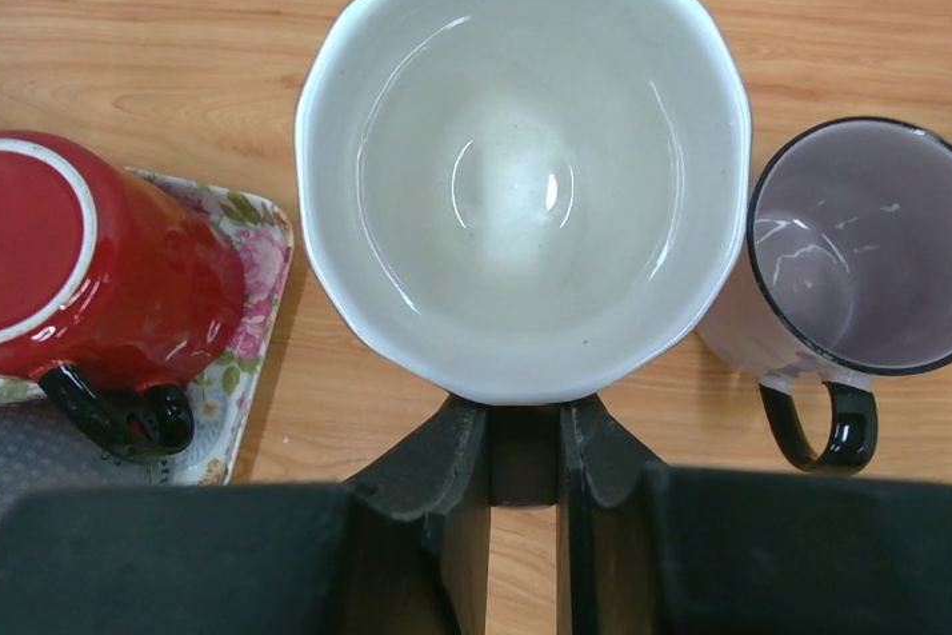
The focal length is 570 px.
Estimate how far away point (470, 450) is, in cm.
8.9
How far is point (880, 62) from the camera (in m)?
0.295
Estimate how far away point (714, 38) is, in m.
0.102
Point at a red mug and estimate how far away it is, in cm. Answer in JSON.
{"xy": [106, 278], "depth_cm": 18.2}
